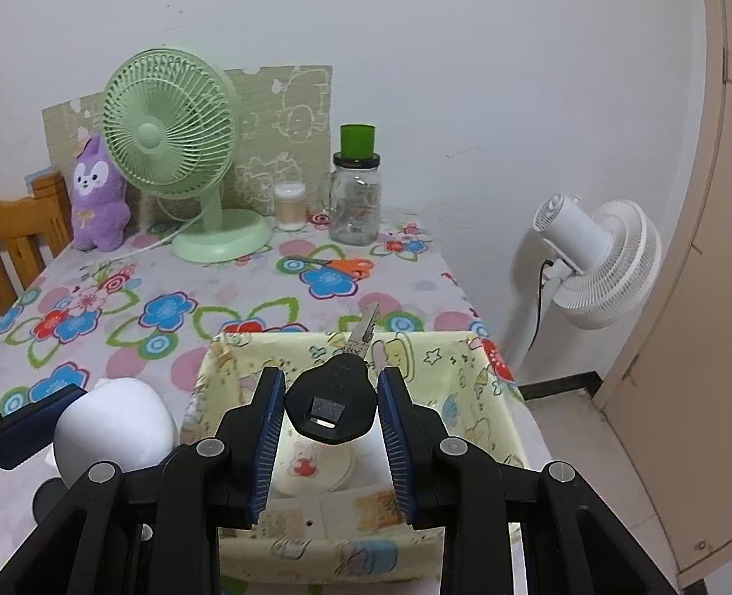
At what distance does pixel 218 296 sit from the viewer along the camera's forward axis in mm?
449

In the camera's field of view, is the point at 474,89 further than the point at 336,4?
Yes

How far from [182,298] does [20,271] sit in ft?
2.004

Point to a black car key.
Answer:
(330, 402)

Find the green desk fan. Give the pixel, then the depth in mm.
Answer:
(170, 131), 360 mm

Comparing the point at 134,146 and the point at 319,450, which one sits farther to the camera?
the point at 134,146

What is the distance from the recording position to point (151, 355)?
350mm

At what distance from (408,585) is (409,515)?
19.4 cm

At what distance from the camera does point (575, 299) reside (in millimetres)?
642

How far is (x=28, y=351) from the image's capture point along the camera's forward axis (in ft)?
1.035

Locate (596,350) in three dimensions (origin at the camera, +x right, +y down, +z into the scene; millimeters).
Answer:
(859, 199, 1140)

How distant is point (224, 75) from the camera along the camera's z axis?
35.2 centimetres

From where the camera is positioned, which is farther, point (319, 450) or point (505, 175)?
point (505, 175)

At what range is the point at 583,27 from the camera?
50.9 centimetres

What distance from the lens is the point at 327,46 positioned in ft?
1.673

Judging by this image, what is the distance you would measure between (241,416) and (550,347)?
3.918 feet

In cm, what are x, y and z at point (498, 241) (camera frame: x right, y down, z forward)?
(30.6, -12.5, 78.6)

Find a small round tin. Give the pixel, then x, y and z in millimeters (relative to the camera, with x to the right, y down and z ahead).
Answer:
[312, 463], at (-39, 126, 254)

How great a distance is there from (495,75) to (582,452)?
119.1 centimetres

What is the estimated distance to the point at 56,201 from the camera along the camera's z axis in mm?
514

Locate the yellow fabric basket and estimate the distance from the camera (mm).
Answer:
(457, 371), 277 mm
